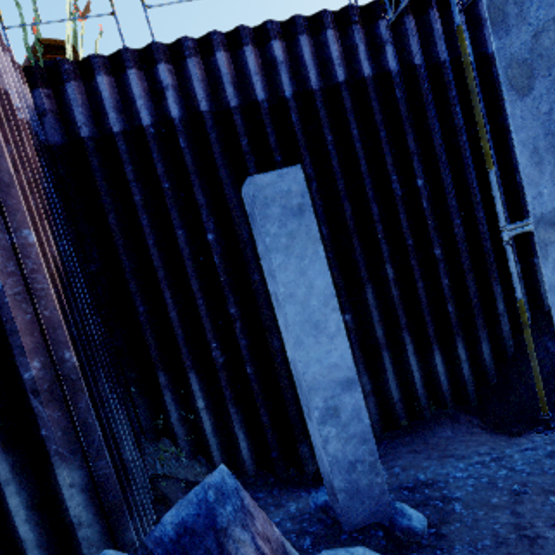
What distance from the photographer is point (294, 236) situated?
6244 mm

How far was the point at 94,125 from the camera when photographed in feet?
31.7

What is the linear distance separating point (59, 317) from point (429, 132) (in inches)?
303

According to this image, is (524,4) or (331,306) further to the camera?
(331,306)

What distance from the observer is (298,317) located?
6.18 meters

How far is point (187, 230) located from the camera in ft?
32.1

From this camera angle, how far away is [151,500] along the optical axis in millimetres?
8044

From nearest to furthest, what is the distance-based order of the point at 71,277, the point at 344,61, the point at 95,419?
the point at 95,419 → the point at 71,277 → the point at 344,61

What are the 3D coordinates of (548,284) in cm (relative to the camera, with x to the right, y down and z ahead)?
(90, 3, 184)

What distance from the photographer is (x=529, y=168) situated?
1.82 meters

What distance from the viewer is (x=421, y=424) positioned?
10033mm

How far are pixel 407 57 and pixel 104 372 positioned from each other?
776 centimetres

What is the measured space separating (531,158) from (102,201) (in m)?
8.53

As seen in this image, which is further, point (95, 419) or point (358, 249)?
point (358, 249)

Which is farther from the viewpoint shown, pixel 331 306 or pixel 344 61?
pixel 344 61

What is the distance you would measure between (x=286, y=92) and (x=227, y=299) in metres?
3.73

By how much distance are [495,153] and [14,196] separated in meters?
8.76

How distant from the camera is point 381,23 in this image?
10617 millimetres

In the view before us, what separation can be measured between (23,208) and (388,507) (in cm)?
514

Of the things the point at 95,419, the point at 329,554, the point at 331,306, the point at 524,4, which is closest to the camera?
the point at 524,4

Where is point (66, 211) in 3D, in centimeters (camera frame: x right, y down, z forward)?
(-336, -98, 917)

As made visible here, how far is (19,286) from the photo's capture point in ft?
17.9

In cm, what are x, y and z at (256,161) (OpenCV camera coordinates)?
(-35, -194, 1009)
